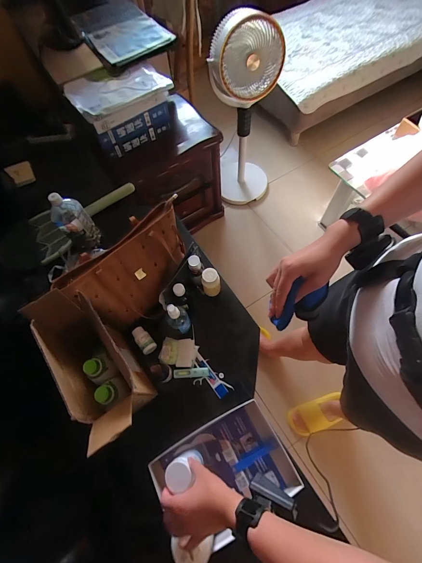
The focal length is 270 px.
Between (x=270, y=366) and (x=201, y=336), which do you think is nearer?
(x=201, y=336)

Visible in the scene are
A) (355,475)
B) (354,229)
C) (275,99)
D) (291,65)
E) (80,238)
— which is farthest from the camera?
(291,65)

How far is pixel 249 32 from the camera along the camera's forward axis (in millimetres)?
981

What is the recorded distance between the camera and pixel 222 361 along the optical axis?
0.729m

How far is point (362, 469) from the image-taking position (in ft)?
3.649

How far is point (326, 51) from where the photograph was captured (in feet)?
5.049

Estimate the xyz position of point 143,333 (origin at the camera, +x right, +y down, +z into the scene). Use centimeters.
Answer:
(-18.3, 14.1, 73.5)

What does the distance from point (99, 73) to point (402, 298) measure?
3.838ft

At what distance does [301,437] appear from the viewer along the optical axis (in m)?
1.082

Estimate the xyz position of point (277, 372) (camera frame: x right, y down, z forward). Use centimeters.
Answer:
(27.5, 37.9, 111.8)

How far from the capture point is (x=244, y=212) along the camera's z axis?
1611 millimetres

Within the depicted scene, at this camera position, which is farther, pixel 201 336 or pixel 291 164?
pixel 291 164

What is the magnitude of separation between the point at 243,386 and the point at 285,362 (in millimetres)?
468

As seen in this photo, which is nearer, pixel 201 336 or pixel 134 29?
pixel 201 336

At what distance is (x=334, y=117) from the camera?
1.591m

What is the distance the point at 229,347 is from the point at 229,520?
1.319ft

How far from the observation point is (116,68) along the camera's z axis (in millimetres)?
964

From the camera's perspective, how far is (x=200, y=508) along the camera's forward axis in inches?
15.60

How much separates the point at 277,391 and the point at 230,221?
97.3 centimetres

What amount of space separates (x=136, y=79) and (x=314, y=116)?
1054 millimetres

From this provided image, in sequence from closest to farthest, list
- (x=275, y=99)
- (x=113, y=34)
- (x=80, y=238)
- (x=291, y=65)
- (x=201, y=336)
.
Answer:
(x=201, y=336)
(x=80, y=238)
(x=113, y=34)
(x=275, y=99)
(x=291, y=65)

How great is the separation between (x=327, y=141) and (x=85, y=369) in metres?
1.798

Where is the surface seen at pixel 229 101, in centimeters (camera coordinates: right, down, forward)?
(8.0, -77.4, 115.9)
